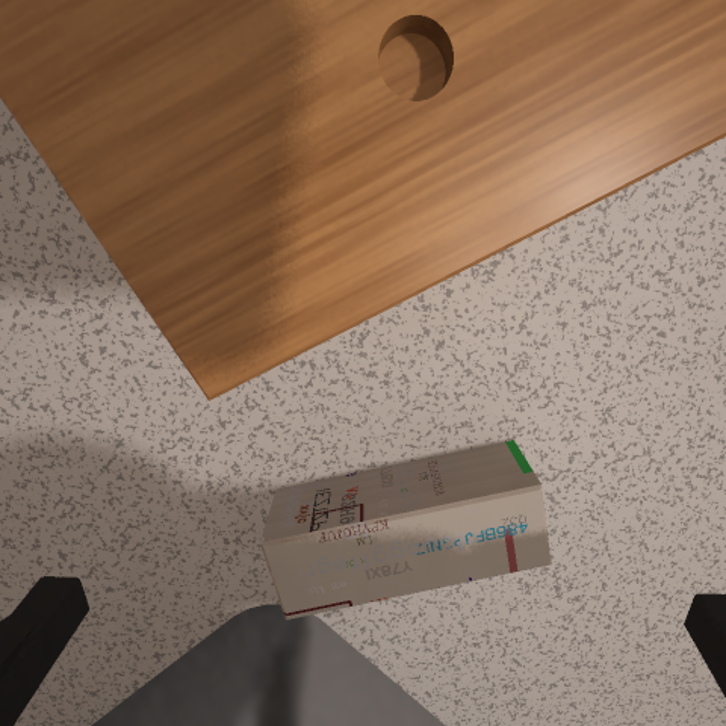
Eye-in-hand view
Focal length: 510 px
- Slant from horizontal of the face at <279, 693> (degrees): 90
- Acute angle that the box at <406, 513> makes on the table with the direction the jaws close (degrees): 13
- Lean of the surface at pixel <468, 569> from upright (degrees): 90
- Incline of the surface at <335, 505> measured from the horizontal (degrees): 90
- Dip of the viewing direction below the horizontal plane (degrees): 72
